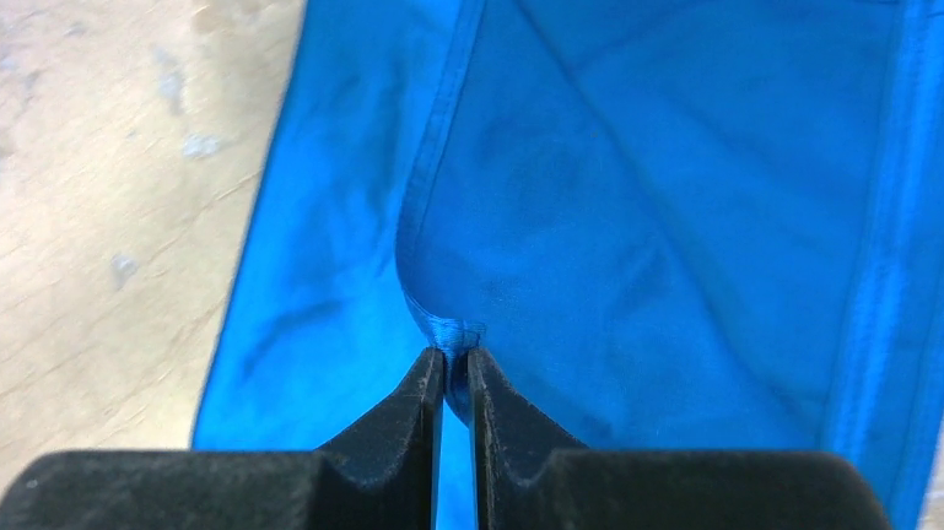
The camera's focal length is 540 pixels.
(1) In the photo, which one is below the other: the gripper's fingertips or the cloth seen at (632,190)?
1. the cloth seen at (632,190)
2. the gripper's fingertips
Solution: 2. the gripper's fingertips
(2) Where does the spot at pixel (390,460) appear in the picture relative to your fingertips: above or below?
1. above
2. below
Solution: 2. below
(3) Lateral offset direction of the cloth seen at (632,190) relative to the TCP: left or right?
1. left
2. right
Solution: 2. right
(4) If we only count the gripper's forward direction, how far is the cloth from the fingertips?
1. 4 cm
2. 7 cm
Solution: 2. 7 cm
